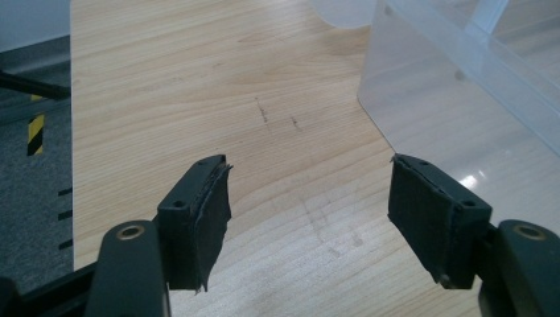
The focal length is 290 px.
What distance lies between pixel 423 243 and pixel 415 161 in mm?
26

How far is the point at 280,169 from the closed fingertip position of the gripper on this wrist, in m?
0.092

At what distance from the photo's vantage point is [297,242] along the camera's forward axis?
6.91 inches

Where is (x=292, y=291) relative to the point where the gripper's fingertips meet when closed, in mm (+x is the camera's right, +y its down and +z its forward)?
(-3, 69, 48)

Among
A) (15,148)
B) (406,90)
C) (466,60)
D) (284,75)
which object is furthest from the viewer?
(15,148)

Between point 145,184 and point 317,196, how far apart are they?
0.395 ft

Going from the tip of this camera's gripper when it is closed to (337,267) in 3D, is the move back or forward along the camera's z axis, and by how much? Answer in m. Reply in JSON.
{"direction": "forward", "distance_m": 0.054}

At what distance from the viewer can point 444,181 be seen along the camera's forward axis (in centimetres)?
8.0

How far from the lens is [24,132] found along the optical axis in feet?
3.243

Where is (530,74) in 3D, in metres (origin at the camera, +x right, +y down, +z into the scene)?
(0.090, -0.030, 0.102)

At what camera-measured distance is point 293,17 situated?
0.302 m

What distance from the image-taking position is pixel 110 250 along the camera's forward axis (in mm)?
61

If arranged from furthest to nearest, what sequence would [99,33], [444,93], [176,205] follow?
1. [99,33]
2. [444,93]
3. [176,205]

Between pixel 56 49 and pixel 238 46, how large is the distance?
1320 millimetres

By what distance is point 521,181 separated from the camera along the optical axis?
12.6 centimetres

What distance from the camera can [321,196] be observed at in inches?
7.54

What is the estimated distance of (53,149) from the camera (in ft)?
3.098

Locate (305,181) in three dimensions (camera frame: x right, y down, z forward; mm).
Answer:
(18, 17, 198)

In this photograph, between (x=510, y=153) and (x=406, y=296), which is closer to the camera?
(x=510, y=153)

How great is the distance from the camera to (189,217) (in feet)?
0.226

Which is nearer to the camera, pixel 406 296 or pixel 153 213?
pixel 406 296

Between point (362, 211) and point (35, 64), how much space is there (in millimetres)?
1522

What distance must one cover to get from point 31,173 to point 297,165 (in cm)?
106.0

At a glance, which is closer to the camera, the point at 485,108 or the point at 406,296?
the point at 485,108

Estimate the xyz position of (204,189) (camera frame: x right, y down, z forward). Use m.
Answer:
(-0.021, 0.009, 0.081)

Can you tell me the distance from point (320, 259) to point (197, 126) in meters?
0.137

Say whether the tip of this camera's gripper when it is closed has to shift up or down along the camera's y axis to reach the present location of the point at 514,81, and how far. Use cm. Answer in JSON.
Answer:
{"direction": "up", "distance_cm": 3.5}
